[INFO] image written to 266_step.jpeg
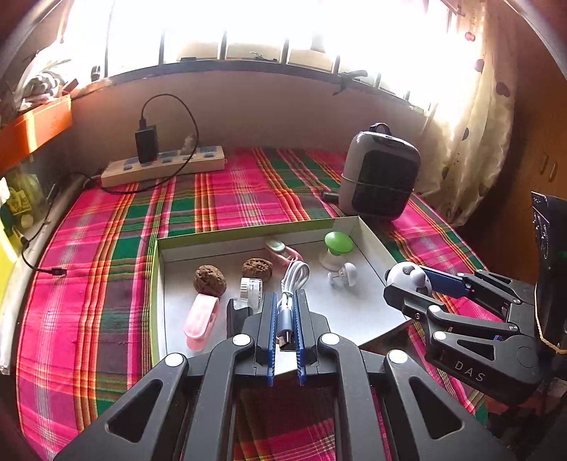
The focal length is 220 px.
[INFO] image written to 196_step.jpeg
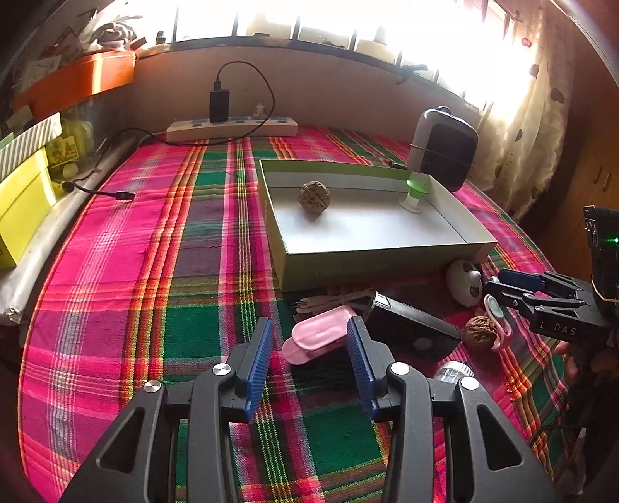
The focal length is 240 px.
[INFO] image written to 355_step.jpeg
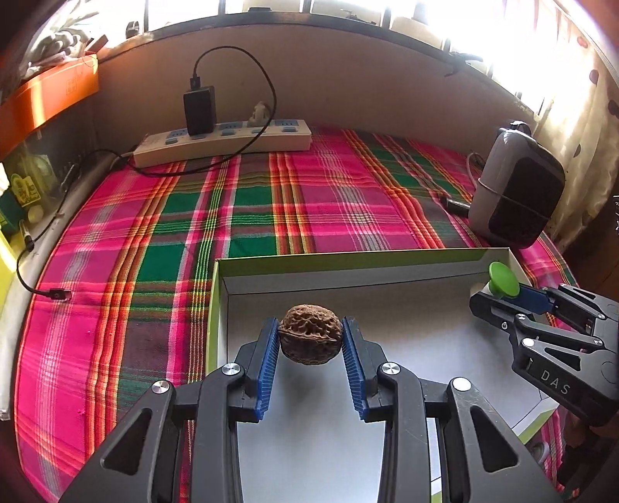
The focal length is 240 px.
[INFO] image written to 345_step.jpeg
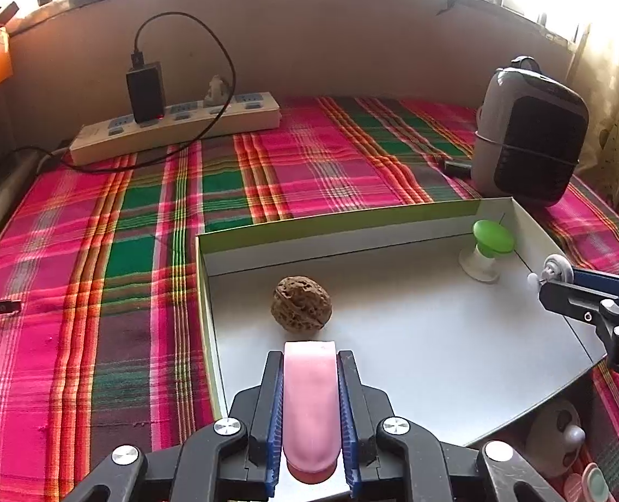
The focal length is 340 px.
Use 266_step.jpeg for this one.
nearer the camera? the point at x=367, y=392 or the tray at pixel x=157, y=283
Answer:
the point at x=367, y=392
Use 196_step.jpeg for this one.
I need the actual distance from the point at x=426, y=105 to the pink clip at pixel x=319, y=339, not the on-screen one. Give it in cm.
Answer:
72.9 cm
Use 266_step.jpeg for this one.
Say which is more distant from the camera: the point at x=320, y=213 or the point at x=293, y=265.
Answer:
the point at x=320, y=213
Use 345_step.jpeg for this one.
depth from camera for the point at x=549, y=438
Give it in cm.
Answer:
11.7 cm
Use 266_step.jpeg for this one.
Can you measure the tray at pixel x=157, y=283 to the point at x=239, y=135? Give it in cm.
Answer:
41.4 cm
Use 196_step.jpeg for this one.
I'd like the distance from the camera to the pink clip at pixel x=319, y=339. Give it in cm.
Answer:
11.9 cm
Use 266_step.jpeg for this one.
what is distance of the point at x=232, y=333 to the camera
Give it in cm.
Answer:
14.8 cm
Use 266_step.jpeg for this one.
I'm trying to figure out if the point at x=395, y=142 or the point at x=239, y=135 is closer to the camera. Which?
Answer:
the point at x=395, y=142
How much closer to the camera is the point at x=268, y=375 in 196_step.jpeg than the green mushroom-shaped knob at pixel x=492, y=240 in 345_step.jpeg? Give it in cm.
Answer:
8.0 cm
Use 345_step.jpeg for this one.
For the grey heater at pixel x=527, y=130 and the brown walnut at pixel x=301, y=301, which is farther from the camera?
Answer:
the grey heater
